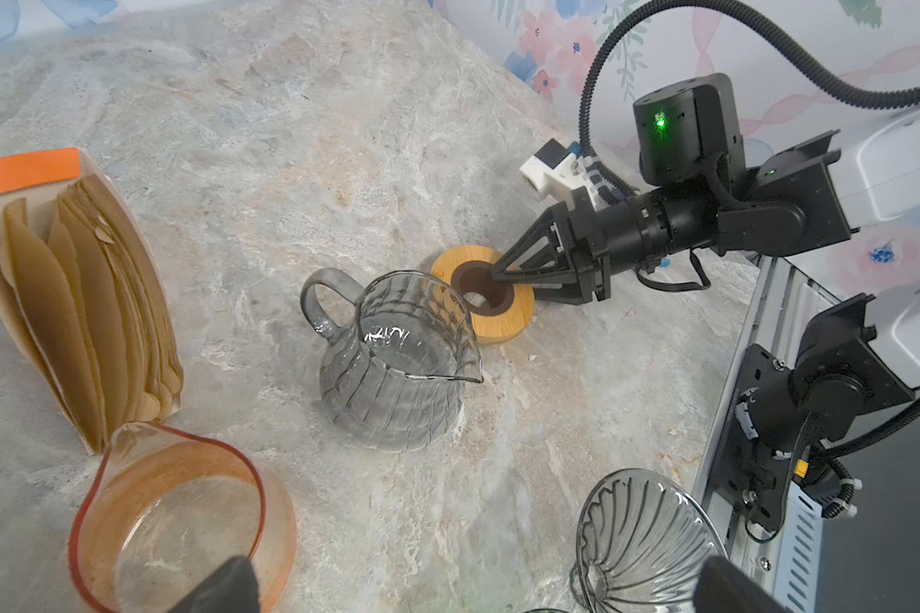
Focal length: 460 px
> If a scanner read this picture from top to bottom, which of the open pack near (73, 294) or the orange pitcher near (178, 520) would get scanned first?
the open pack
> Which side of the image centre is crowded by the orange pitcher near (178, 520), right or left?
left
> Should the camera pan right to bring the open pack near (73, 294) to the centre of the shot?
no
> In a left-to-right scan of the image, is the open pack near (73, 294) met after or before the midpoint?
before
> The orange pitcher near (178, 520) lands on which side, right or left, if the image is flipped top-to-bottom?
left
